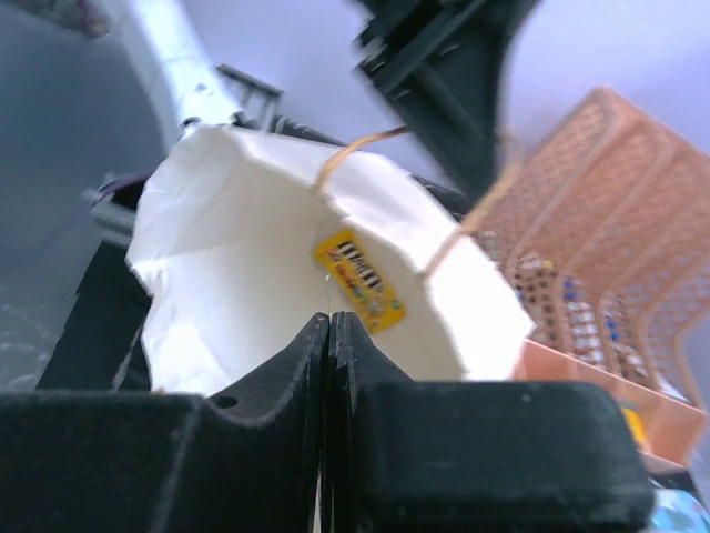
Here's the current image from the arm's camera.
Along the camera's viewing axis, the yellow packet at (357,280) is 51.9 cm out.
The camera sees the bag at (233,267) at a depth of 42.9 cm.
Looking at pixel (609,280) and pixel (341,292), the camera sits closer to pixel (341,292).
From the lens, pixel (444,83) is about 21.0 cm away.
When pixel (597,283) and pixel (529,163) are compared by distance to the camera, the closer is pixel (529,163).
